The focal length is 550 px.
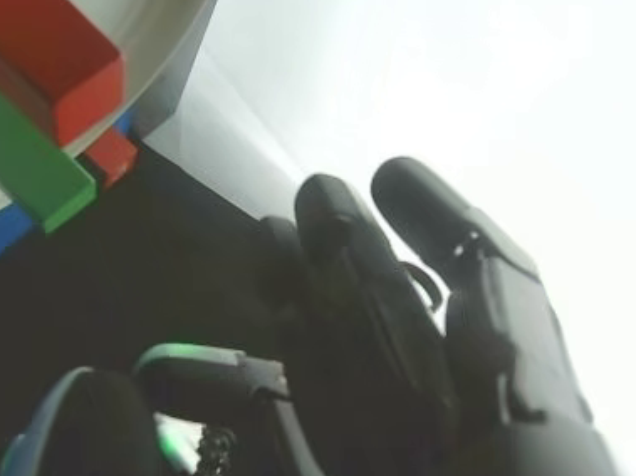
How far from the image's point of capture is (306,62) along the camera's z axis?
436mm

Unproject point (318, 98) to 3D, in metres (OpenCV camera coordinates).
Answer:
(0.000, -0.107, 0.454)

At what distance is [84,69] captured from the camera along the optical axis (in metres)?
0.179

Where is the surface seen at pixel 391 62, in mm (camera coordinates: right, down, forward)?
(51, -119, 404)

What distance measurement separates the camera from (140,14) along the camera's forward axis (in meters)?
0.291

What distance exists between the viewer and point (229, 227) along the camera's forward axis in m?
0.555

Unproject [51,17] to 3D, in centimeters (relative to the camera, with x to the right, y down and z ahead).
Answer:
(-8.0, -6.5, 18.1)

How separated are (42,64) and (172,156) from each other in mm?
401

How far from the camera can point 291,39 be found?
428 millimetres

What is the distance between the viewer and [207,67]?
1.574 ft

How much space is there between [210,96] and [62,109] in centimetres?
33.2

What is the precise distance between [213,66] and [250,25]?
0.184 feet

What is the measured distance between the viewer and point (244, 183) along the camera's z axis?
0.569 meters

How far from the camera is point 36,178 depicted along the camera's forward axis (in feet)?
0.791

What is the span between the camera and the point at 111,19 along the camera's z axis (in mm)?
285
